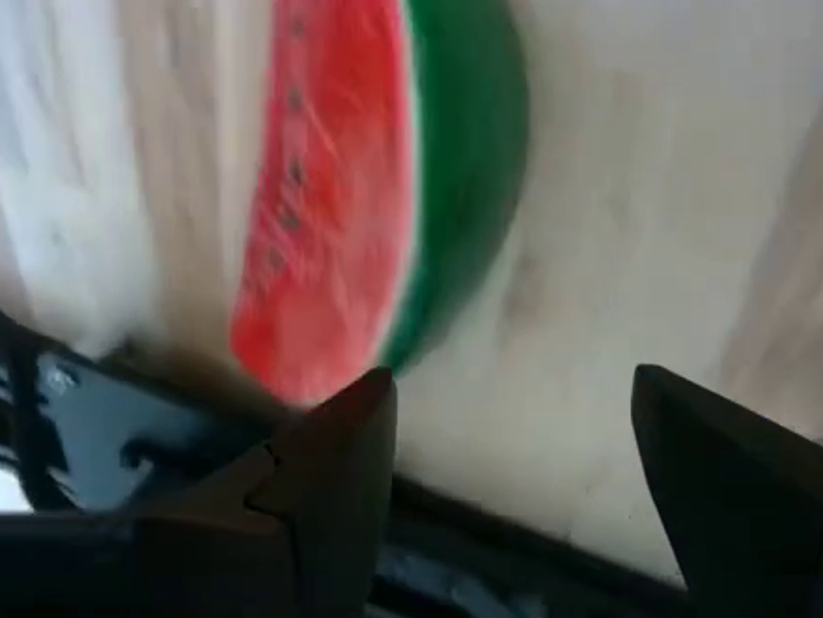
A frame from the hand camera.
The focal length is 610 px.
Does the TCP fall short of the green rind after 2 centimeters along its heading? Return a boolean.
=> true
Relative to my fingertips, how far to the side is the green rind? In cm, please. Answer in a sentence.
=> The side-to-side move that centers the gripper on the green rind is 0.9 centimeters to the left.
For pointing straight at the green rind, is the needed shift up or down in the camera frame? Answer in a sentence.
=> In the wrist camera frame, the gripper points at the green rind by going up.
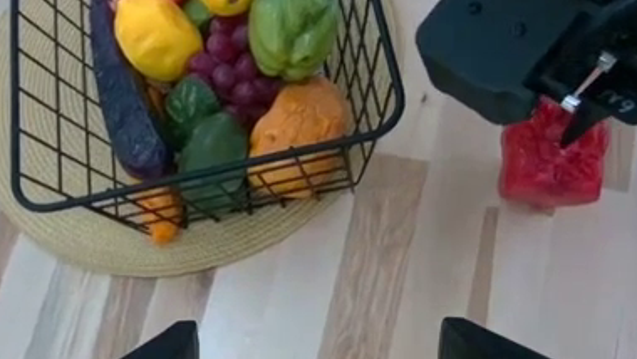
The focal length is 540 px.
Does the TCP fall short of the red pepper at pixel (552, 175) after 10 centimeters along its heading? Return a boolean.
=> true
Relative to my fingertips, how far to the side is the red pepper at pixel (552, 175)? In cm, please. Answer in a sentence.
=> The side-to-side move that centers the gripper on the red pepper at pixel (552, 175) is 15.6 centimeters to the right.
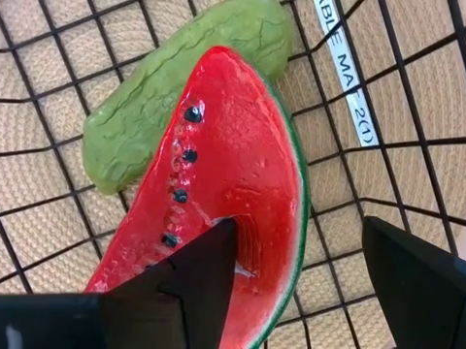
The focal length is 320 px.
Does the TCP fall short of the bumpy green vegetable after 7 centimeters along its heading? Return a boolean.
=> false
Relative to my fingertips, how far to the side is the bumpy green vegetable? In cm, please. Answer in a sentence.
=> The side-to-side move that centers the gripper on the bumpy green vegetable is 2.1 centimeters to the left.
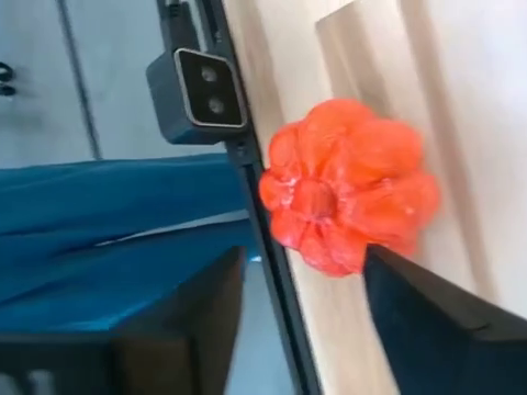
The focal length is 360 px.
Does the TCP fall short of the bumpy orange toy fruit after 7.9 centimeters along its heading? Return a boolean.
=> false
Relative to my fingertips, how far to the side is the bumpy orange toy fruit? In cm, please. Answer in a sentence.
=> The side-to-side move that centers the gripper on the bumpy orange toy fruit is 1.9 centimeters to the right.
